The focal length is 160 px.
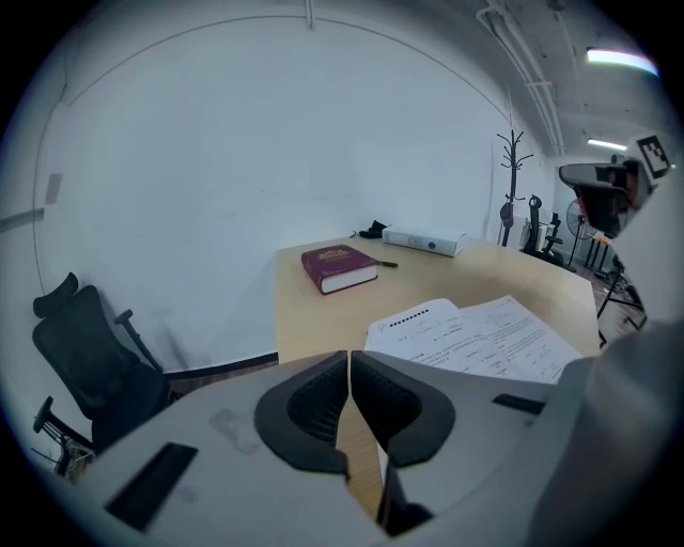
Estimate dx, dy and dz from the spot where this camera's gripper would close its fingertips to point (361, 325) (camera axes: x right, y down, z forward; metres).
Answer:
(0.023, 0.038, 0.157)

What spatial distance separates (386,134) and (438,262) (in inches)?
29.99

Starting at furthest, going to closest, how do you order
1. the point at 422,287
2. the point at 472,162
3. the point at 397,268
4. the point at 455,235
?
the point at 472,162, the point at 455,235, the point at 397,268, the point at 422,287

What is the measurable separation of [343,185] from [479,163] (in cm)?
138.7

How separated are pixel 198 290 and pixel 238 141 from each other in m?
0.723

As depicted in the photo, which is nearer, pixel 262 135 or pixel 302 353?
pixel 302 353

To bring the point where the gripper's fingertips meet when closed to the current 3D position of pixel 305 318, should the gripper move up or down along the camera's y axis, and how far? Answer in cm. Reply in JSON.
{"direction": "down", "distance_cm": 3.5}

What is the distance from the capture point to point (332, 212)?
30.90 inches

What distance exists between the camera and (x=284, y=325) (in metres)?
0.278

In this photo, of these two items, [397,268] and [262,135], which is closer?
[397,268]

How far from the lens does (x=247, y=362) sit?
0.893m

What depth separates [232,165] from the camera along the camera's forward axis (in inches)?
20.68

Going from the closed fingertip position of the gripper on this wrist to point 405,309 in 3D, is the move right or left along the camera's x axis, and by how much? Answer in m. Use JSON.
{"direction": "right", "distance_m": 0.109}

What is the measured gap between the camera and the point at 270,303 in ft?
2.760

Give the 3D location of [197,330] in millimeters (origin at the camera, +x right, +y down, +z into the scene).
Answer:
(-848, 341, 712)

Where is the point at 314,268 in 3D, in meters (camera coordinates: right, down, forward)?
(-0.072, -0.008, 0.392)

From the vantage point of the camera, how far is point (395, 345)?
20.4 cm

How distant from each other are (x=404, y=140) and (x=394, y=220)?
19.33 inches

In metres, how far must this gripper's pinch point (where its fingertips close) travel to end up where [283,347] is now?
0.172

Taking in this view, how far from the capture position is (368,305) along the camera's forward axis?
31.6 cm

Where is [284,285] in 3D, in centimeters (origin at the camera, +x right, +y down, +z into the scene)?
(-15.8, 3.7, 41.6)

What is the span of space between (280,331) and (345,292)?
0.167m

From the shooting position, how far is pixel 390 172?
809 mm

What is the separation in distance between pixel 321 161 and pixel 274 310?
812 millimetres

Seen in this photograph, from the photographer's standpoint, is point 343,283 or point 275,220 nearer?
point 343,283

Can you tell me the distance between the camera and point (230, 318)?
0.773m

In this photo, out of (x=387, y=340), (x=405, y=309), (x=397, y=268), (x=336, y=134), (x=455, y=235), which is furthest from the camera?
(x=336, y=134)
